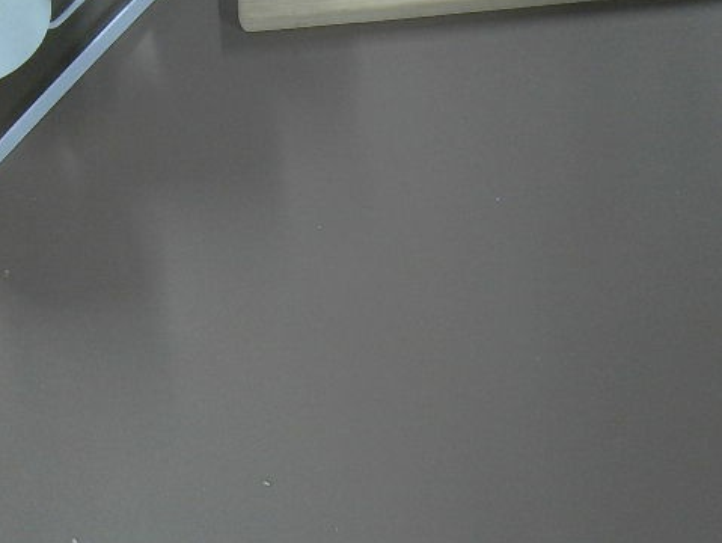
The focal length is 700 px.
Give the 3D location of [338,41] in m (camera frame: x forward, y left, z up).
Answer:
(0.396, 0.013, 0.129)

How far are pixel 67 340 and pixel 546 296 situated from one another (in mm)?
266

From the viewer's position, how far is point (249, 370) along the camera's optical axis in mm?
385

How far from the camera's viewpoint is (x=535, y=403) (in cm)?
38.3

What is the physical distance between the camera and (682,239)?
38.9 centimetres

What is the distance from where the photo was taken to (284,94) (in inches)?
15.53

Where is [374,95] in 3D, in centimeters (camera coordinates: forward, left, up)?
(39.4, -0.8, 9.8)

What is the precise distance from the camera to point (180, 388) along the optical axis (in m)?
0.384

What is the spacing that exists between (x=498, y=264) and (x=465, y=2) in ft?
0.470

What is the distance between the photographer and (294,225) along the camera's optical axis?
39.0cm

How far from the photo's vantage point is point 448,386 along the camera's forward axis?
384 mm

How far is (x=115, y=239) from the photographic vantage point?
1.278 ft

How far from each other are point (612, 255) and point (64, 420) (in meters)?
0.316

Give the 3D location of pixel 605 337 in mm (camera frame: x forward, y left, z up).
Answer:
(385, -134, -36)

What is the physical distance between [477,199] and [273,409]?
0.161 m

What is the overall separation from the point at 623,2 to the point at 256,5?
204 mm

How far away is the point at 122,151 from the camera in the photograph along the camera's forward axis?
393mm

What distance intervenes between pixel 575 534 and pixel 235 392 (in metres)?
0.200
